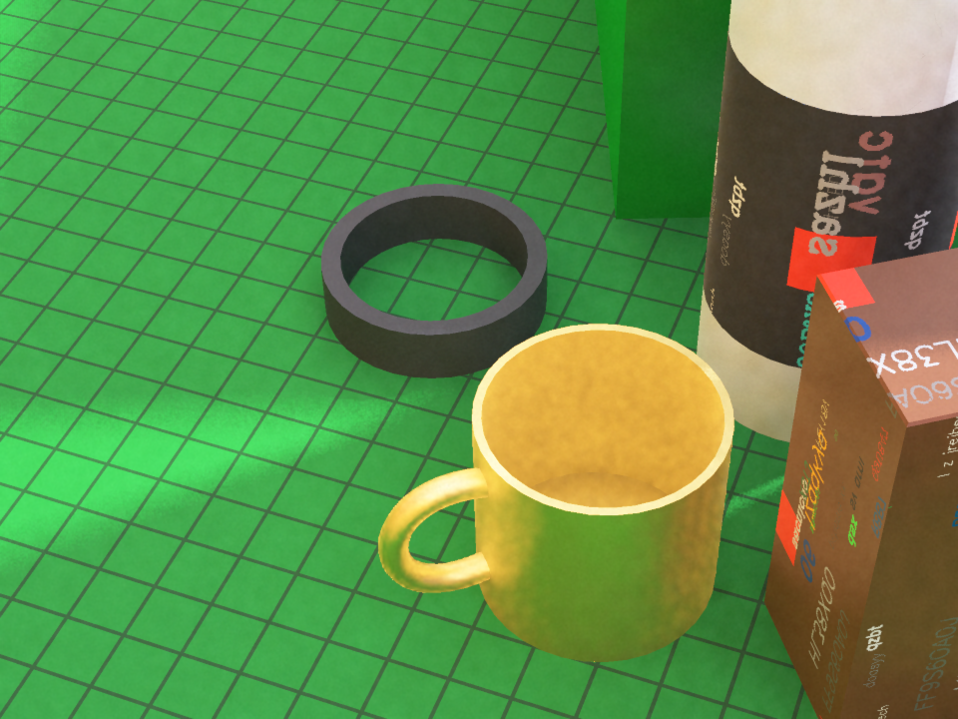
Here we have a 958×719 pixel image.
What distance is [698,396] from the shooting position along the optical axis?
23.21 inches

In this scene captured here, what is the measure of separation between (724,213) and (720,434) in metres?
0.087

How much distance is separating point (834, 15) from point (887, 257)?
0.330ft

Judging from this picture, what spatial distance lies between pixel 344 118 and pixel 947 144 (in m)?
0.326

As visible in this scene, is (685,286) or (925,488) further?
(685,286)

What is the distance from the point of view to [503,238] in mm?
729

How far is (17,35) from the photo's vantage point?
33.87 inches

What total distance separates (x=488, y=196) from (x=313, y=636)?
0.217 m

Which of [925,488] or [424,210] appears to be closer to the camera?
[925,488]

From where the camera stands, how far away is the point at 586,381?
2.006ft

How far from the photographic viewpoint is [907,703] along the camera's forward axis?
0.555 meters

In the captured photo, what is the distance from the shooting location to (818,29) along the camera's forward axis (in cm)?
53.3

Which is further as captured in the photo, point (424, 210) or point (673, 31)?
point (424, 210)

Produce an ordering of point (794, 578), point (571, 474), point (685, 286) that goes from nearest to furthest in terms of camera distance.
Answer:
point (794, 578) → point (571, 474) → point (685, 286)

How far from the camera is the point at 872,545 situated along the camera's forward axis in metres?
0.495

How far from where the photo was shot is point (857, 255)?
59.0 cm

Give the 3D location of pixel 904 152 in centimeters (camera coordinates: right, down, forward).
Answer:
(13.7, -6.7, 56.0)

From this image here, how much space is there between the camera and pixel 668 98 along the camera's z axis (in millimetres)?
708

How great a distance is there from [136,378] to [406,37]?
25.3 cm

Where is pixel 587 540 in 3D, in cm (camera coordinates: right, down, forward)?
(3.4, 5.7, 54.5)

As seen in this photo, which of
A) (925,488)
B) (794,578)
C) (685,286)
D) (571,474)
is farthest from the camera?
(685,286)

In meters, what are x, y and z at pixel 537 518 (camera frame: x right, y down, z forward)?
(0.018, 0.050, 0.546)

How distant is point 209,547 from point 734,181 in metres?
0.229
